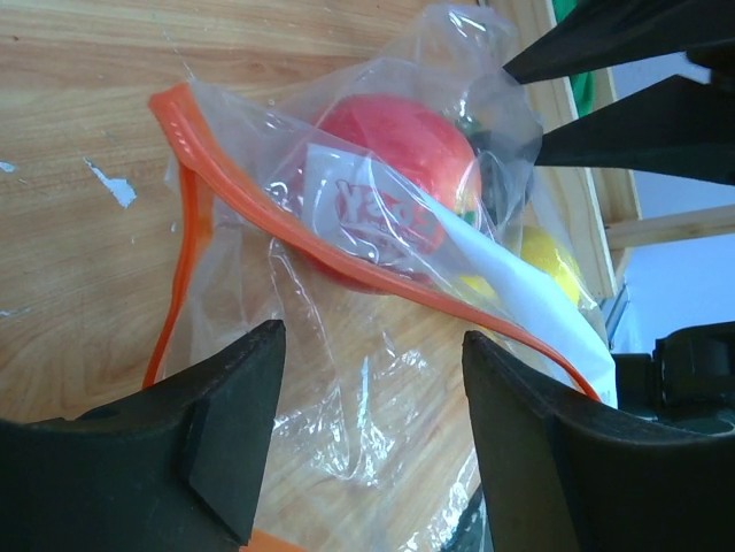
[INFO] point column 272, row 495 or point column 35, row 355 nearer camera: point column 35, row 355
[INFO] line length point column 35, row 355 to point column 569, row 24: 8 inches
[INFO] point column 554, row 155 depth estimate: 8 inches
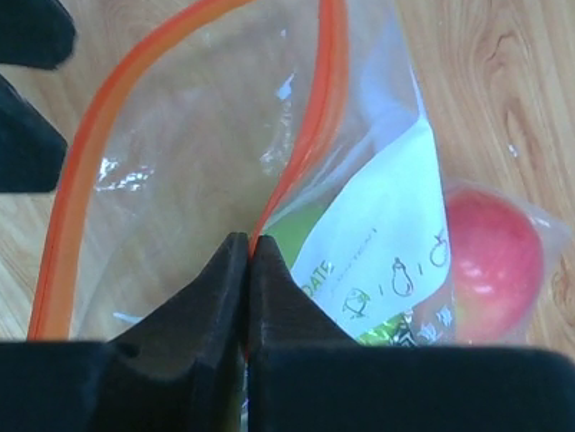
[INFO] the zip-top bag at column 194, row 122 or point column 22, row 162 nearer camera: point column 22, row 162
[INFO] line length the zip-top bag at column 194, row 122 to point column 541, row 15: 9 inches
[INFO] point column 541, row 15 depth estimate: 13 inches
